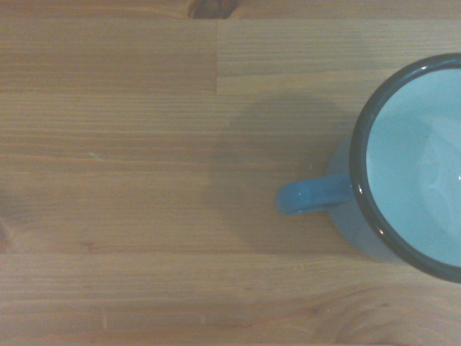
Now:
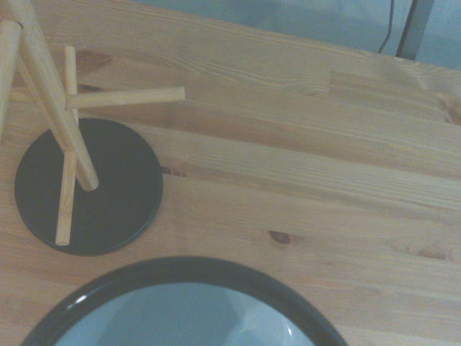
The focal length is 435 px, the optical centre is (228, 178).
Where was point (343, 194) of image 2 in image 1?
out of view
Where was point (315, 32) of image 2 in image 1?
out of view
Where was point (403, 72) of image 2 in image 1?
out of view
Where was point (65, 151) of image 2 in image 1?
out of view
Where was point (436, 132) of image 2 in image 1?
out of view
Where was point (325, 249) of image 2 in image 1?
out of view
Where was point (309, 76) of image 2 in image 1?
out of view
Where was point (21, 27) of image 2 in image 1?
out of view
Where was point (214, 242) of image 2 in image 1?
out of view
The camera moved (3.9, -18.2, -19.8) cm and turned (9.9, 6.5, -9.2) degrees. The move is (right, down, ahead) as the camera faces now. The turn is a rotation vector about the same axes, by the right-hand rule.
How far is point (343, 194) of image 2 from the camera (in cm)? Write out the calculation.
Match in image 1: out of view, so can't triangulate
Estimated depth ≈ 53.9 cm
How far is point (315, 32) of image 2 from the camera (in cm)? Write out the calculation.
Match in image 1: out of view, so can't triangulate
Estimated depth ≈ 102.4 cm
